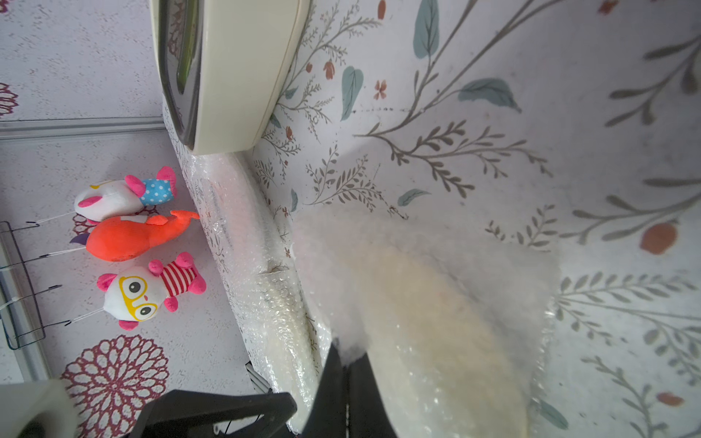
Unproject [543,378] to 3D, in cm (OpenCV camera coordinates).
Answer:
(10.0, 7.8, 12.5)

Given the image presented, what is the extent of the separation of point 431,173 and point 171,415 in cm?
20.3

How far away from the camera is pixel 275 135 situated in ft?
0.845

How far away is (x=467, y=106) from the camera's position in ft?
0.388

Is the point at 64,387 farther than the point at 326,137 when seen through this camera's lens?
Yes

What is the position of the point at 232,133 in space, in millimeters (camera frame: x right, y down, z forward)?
(-111, -73, 235)

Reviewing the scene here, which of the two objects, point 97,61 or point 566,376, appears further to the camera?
point 97,61

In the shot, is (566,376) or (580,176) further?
(566,376)

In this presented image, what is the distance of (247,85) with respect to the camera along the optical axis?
193mm

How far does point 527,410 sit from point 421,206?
0.392 feet

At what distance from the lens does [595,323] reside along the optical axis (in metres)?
0.104

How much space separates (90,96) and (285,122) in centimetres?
66.5

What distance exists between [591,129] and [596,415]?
12.1cm

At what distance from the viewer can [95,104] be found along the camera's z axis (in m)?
0.599

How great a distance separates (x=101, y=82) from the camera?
1.804 ft

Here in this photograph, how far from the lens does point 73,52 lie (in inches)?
18.46

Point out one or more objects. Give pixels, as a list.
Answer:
- cream dinner plate [437,342]

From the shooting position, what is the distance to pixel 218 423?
163 mm
